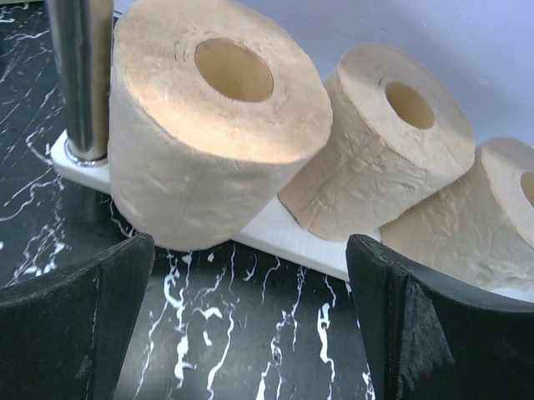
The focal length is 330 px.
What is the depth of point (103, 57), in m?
0.153
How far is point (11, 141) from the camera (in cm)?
26.7
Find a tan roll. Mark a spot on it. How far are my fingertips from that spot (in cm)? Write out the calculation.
Where the fingertips would meet: at (249, 240), depth ≈ 14.9 cm
Tan roll: at (401, 142), depth ≈ 19.2 cm
Forward = object depth - fingertip depth = 19.2 - 14.9 = 4.3 cm
Right of the fingertips ≈ 8.7 cm
Down from the fingertips ≈ -5.3 cm
Total distance = √(forward² + right² + down²) = √(4.3² + 8.7² + (-5.3)²) = 11.1 cm
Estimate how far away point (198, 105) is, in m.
0.141
